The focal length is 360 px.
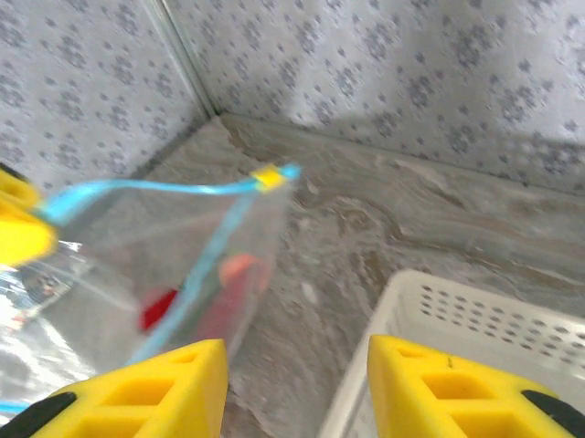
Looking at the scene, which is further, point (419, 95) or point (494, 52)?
point (419, 95)

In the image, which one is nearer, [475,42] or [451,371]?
[451,371]

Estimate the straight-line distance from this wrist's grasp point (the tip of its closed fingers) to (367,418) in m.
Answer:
0.28

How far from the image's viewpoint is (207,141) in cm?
71.8

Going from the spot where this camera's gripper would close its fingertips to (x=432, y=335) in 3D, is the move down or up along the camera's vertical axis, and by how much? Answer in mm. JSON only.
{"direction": "down", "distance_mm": 83}

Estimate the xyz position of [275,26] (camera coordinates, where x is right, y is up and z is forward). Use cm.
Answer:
(-2.8, 29.7, 54.7)

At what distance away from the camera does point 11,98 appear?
54.2 cm

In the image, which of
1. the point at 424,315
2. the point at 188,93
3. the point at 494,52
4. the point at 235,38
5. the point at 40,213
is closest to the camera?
the point at 40,213

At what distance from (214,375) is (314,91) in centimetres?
57.3

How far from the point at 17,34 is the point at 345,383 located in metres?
0.65

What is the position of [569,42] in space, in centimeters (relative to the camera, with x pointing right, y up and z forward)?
(26.7, 17.1, 34.2)

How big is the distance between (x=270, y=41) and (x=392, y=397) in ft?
1.97

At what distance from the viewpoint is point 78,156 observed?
2.110 ft

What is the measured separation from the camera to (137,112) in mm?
702

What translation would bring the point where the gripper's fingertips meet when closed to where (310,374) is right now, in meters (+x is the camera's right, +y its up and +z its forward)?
(0.016, -0.127, 0.279)

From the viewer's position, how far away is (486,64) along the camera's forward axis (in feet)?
1.31

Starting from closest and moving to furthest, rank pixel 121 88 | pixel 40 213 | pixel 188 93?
pixel 40 213 < pixel 121 88 < pixel 188 93

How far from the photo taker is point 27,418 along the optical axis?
0.06 m

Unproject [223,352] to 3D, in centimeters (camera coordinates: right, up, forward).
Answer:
(-1.8, -3.4, 9.0)

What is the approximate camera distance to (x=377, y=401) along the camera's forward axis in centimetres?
8.4

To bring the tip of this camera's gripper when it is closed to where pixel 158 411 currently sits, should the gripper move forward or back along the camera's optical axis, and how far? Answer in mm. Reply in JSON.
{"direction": "back", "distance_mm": 34}

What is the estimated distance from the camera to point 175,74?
2.419 ft

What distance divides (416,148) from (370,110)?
9.1 cm

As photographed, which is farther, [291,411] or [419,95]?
[419,95]

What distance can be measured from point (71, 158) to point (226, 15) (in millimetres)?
370

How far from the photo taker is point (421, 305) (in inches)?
13.34

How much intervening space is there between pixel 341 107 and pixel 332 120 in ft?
0.13
